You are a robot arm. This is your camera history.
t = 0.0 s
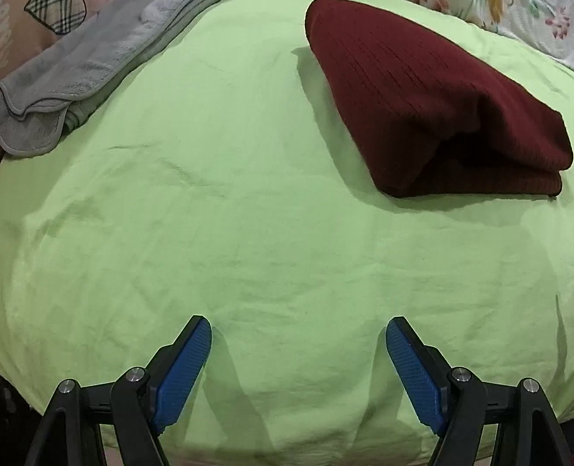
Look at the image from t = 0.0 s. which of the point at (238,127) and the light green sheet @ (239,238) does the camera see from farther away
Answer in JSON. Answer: {"result": "point at (238,127)"}
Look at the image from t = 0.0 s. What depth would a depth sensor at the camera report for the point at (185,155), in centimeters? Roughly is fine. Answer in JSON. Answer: {"result_cm": 17}
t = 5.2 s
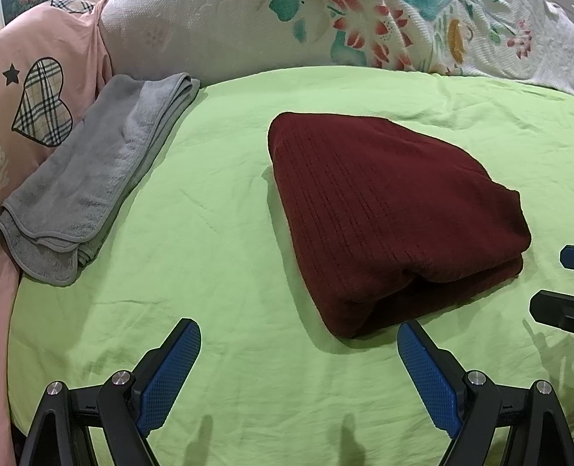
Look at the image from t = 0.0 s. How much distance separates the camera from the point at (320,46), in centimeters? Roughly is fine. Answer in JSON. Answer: {"result_cm": 18}
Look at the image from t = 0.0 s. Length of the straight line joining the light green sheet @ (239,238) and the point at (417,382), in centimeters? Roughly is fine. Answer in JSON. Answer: {"result_cm": 10}
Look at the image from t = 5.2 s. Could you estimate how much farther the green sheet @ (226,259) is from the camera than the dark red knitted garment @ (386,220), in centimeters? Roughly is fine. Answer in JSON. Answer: {"result_cm": 8}
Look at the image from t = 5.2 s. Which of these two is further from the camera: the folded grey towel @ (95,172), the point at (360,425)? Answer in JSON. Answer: {"result": "folded grey towel @ (95,172)"}
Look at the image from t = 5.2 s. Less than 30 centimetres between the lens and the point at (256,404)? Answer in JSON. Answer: {"result": true}
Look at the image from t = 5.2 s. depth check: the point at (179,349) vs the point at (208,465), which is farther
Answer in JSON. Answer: {"result": "point at (208,465)"}
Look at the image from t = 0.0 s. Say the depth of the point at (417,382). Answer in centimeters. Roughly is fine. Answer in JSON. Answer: {"result_cm": 7}
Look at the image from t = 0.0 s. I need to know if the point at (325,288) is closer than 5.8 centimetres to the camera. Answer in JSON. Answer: {"result": false}
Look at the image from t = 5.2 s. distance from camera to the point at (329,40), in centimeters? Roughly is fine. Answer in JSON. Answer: {"result_cm": 47}
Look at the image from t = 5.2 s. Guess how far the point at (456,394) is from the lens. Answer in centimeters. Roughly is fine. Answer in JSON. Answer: {"result_cm": 6}
